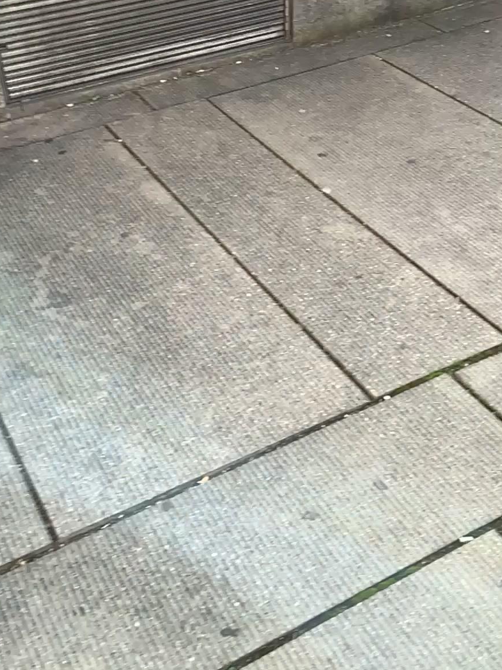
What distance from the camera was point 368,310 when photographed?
7.56 feet

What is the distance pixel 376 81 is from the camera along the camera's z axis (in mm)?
3379

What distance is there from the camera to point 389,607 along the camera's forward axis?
5.37 feet

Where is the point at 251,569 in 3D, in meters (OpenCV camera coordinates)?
(0.00, 0.43, 1.72)

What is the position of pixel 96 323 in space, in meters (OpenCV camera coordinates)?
(-0.39, -0.03, 2.32)

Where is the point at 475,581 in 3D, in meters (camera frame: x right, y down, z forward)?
(0.41, 0.45, 1.67)

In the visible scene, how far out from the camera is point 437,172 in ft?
9.31

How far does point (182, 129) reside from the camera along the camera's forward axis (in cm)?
314

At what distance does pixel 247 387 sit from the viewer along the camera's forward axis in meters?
2.11

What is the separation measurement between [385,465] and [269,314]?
577 millimetres

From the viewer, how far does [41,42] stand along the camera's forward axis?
10.6ft

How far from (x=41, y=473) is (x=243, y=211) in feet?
3.60

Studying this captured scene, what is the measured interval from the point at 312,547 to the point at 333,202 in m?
1.26

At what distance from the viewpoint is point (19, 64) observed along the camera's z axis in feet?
10.6

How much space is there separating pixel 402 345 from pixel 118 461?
0.73 meters

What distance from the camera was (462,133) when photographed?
120 inches

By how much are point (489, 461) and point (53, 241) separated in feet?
4.59
